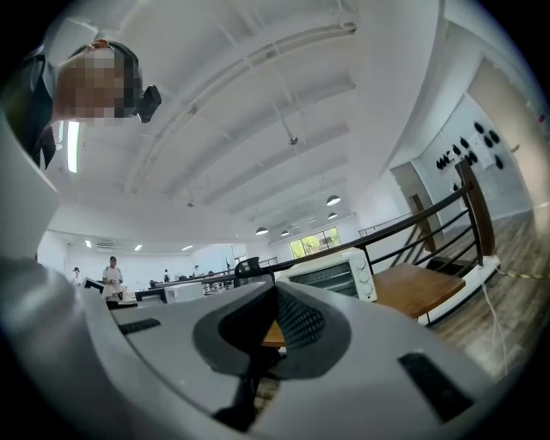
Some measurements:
Checking: how far is the oven at (330,274) from my camera right now? Roughly is fine. Around 2 feet
whats closer to the camera the point at (303,168) or the point at (308,122) The point at (308,122)
Estimate how far the oven at (330,274) lies from the point at (303,168) in the physical scene. Roughly is fine. Around 13 feet
Figure out whether the point at (217,164) or the point at (266,133) is nearer the camera. The point at (266,133)
Find the depth of the point at (235,143). Roughly is fine. Around 9 feet
For this image, determine the depth of the point at (324,221). Roughly is fine. Around 19 feet
Checking: how far is the point at (252,189) from my camera right now? Roughly is fine. Around 15 feet
Distance from the point at (324,221) to the point at (235,143)? Roughly is fine. Around 16 feet
